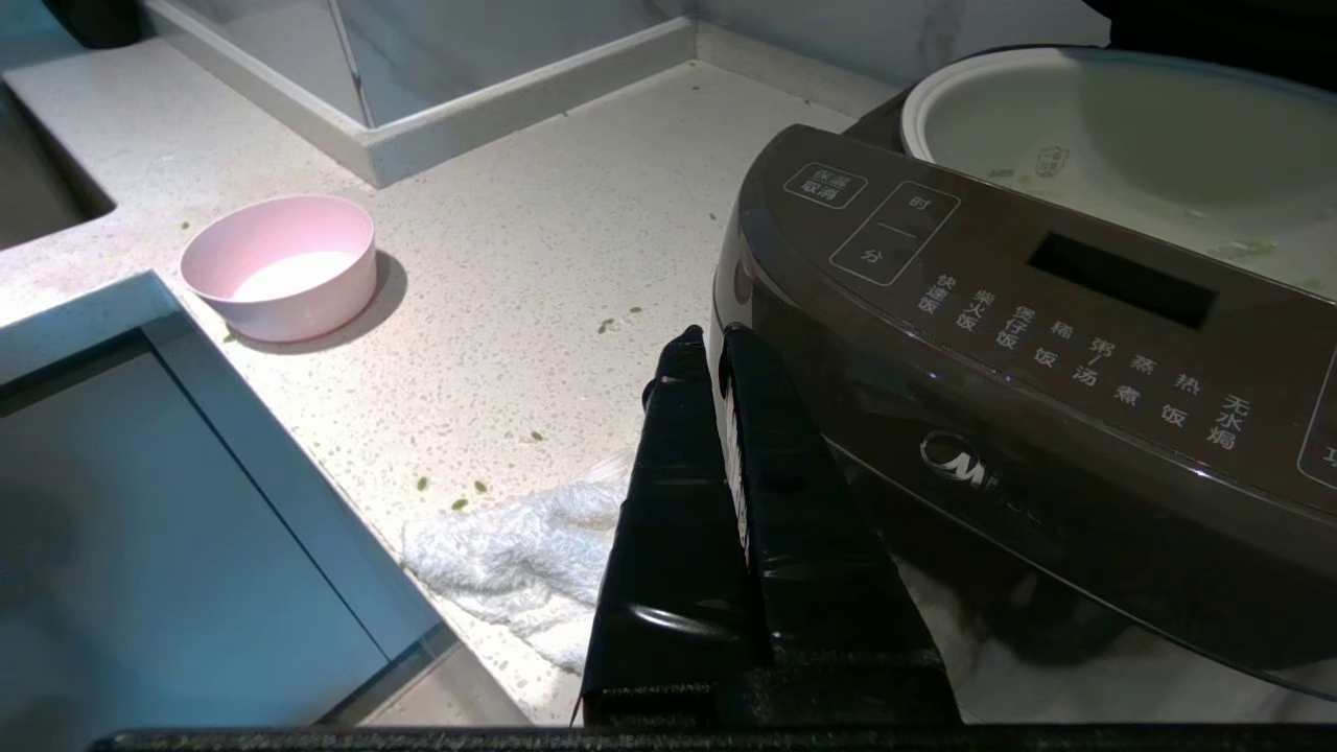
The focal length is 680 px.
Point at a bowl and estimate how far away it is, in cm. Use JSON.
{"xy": [280, 259], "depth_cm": 48.6}
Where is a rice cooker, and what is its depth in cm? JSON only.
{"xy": [1028, 269], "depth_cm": 17.4}
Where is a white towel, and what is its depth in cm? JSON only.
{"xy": [508, 557], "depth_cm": 30.1}
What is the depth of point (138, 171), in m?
0.580
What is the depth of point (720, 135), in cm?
65.1
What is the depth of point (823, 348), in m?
0.178
